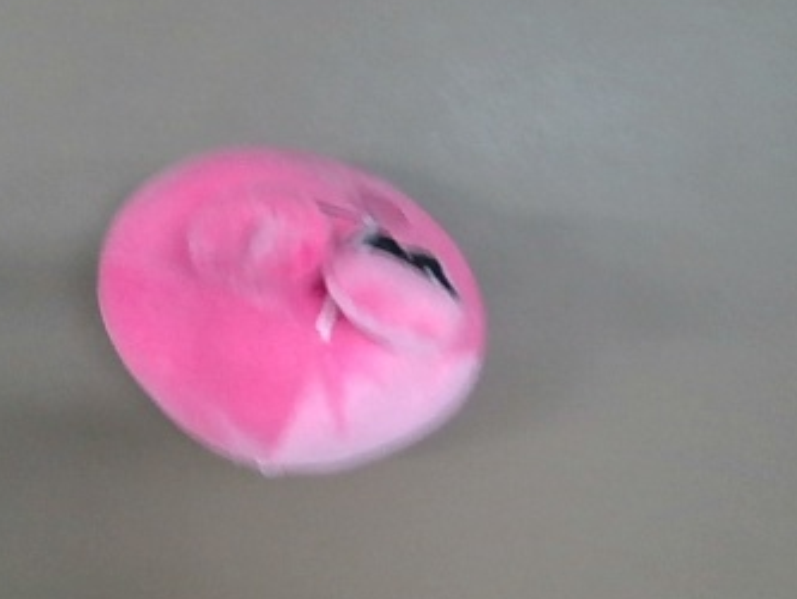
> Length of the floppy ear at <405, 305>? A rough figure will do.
2 inches
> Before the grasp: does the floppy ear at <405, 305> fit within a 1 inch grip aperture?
No
